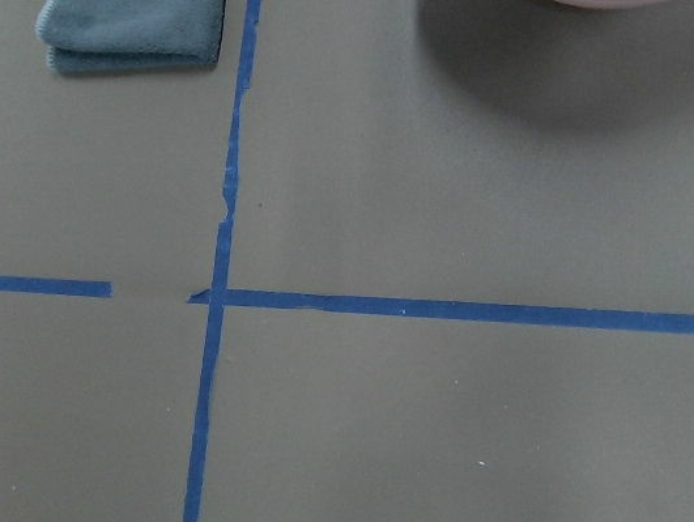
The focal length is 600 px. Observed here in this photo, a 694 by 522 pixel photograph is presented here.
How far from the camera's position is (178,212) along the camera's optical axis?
1.256 feet

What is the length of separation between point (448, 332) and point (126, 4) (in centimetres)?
29.7

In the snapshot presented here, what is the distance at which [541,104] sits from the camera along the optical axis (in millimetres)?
341

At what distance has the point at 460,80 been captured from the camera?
1.163 feet

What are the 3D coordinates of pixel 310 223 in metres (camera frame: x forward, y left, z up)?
(0.362, 0.022, 0.023)

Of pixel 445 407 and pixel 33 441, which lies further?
pixel 33 441

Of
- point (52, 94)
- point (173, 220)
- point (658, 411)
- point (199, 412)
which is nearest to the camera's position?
point (658, 411)

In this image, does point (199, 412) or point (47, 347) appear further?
point (47, 347)

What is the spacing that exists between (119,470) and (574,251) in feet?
0.959

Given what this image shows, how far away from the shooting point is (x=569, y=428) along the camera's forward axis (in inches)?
12.26

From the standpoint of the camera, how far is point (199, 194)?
0.381 m

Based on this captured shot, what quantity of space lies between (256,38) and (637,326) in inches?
11.22

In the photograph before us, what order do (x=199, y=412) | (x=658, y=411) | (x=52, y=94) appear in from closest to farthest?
(x=658, y=411) → (x=199, y=412) → (x=52, y=94)

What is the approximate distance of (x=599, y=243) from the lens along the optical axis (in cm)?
32.2

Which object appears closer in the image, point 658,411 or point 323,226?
point 658,411

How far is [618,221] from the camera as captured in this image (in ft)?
1.055

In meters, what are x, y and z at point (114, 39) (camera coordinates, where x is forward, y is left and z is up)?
(0.395, 0.150, 0.143)

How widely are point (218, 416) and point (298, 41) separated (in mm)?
235

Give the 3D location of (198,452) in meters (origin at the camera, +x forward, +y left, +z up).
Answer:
(0.355, 0.087, -0.111)

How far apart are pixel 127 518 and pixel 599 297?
0.297 meters

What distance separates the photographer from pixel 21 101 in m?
0.424

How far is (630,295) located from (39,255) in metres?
0.361

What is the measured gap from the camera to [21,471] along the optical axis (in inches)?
14.93
